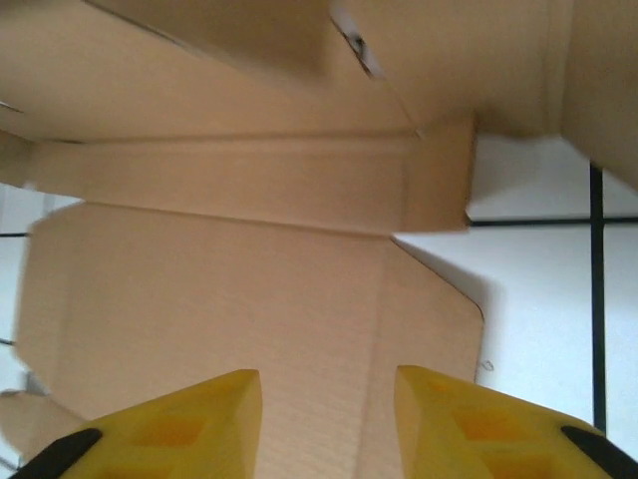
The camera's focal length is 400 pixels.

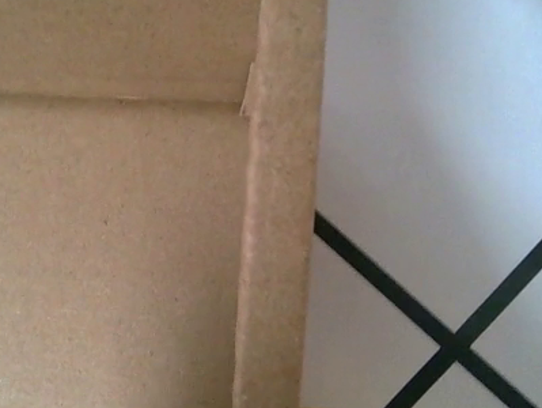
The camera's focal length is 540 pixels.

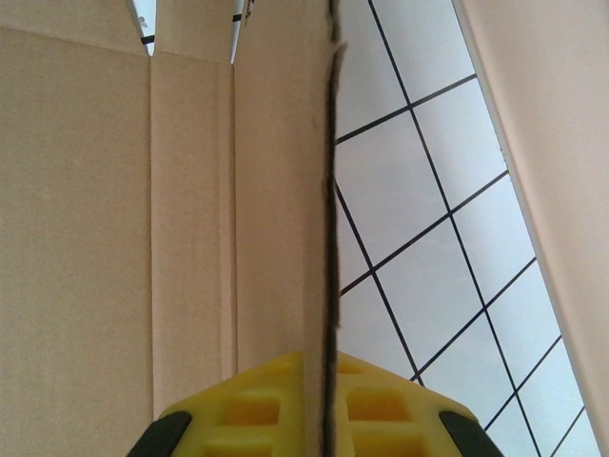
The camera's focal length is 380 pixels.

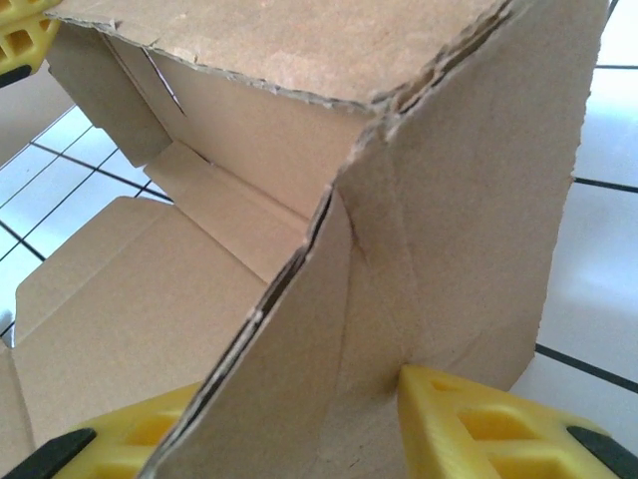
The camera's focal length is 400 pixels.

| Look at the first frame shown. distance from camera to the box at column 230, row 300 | 9.1 inches |
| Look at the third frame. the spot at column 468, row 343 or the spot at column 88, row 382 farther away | The spot at column 468, row 343 |
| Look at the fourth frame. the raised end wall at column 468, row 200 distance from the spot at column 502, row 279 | 1.5 inches |
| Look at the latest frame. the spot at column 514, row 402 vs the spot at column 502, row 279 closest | The spot at column 514, row 402 |
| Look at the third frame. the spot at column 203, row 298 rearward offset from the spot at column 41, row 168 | 1.5 inches |
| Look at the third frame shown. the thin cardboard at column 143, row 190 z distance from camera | 8.4 inches |
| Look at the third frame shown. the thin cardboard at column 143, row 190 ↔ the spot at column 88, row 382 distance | 4.2 inches |
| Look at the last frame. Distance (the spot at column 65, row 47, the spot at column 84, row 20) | 5.6 inches |
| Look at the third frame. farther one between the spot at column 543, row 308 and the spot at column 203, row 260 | The spot at column 543, row 308 |
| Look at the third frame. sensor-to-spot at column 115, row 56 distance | 8.1 inches |
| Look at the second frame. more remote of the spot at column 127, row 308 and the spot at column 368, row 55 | The spot at column 368, row 55 |
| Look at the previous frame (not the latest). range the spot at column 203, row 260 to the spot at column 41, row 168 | 3.8 inches |
